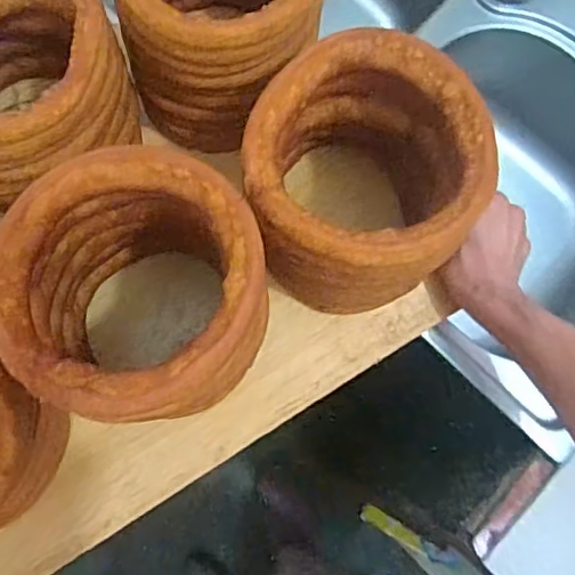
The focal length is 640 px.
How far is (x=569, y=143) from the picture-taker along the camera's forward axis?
0.802m

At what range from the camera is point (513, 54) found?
803 mm

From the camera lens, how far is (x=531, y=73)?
2.626 feet

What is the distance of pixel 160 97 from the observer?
51.4 centimetres

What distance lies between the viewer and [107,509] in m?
0.534

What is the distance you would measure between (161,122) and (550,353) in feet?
1.204

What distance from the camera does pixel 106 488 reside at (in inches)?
21.26

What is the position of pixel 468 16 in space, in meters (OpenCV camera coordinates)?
(0.187, -0.292, 0.698)

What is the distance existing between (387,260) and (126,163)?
0.161 metres

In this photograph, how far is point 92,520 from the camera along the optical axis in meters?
0.533

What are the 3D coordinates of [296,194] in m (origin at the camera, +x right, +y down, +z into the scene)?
(0.004, -0.089, 0.601)

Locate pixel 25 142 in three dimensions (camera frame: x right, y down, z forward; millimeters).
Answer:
(-173, -96, 395)

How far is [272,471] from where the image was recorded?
1299 mm

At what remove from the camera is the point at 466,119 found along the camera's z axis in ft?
1.345

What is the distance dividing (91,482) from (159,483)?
2.35 inches

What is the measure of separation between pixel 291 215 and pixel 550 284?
0.588 m
